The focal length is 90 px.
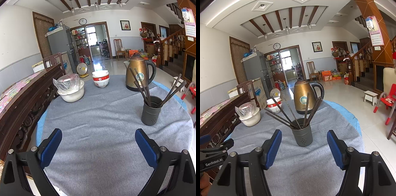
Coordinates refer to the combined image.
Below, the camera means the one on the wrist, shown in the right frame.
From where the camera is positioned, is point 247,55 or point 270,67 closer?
point 247,55

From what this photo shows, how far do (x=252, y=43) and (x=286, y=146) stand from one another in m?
4.777

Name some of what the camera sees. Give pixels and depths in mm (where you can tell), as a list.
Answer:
- chopsticks [283,112]
- cup [302,133]: 325 mm

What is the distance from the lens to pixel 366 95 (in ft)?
5.123

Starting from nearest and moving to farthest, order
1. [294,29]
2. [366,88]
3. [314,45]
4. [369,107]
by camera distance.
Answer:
1. [369,107]
2. [366,88]
3. [294,29]
4. [314,45]

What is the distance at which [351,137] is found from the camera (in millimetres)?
313

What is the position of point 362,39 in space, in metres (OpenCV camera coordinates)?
(3.730, -3.711, 3.731)

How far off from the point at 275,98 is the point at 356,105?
5.383 ft

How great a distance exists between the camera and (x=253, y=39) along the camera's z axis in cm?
315.1

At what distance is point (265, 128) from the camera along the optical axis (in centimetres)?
54.6

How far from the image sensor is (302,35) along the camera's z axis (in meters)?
3.992

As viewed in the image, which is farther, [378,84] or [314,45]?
[314,45]

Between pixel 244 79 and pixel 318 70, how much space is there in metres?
3.562

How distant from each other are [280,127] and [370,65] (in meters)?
3.744

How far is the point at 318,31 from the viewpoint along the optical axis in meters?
3.922

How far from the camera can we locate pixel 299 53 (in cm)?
435.1

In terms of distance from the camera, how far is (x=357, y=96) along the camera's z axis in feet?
6.453

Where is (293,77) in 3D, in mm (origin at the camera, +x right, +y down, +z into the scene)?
(-256, -1135, 4987)
